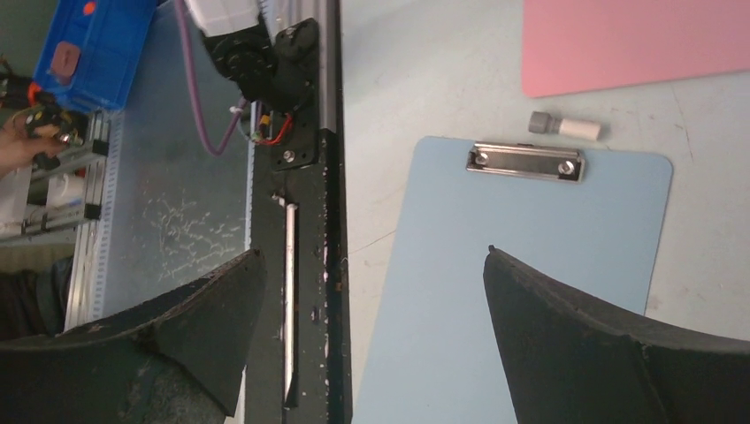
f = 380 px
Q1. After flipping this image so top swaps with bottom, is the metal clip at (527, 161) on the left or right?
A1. Right

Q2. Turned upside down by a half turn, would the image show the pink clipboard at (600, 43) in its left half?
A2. Yes

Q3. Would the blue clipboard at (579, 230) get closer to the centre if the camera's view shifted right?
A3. Yes

